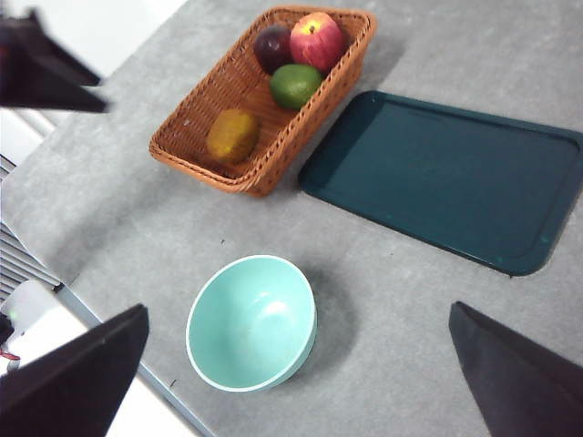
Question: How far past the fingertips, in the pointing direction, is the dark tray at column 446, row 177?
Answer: 12.0 in.

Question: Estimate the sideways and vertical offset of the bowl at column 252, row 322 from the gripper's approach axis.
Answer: Left: 1.8 in, down: 6.8 in.

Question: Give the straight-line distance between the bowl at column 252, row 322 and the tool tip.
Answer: 11.8 in.

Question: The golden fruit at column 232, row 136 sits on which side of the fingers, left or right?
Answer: Left.

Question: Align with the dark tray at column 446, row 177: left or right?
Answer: Right.

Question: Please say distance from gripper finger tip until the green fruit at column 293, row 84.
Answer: 16.6 in.

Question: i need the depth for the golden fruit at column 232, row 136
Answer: 19.4 in.

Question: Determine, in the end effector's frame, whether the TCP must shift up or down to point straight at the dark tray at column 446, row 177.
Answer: Down.

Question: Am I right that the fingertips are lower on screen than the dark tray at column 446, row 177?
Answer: Yes.

